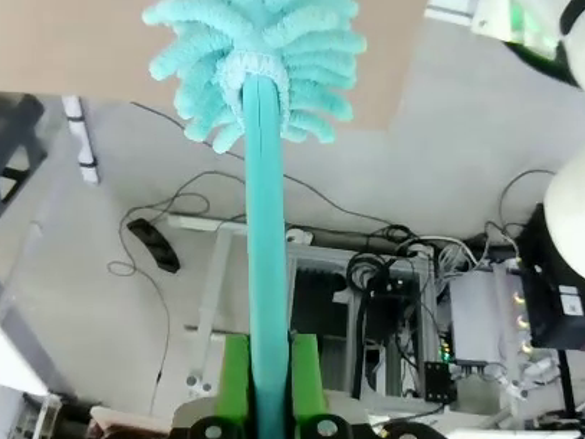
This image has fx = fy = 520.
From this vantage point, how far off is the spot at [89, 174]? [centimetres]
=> About 198.6 centimetres from the camera.
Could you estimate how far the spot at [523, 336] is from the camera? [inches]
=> Its depth is about 75.0 inches.
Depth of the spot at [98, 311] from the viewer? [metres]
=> I'd estimate 2.915 metres.
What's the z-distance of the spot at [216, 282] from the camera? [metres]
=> Its depth is about 1.974 metres.
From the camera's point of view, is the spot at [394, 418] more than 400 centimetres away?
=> no
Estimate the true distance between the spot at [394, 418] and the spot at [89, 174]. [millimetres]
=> Just about 1466 millimetres.
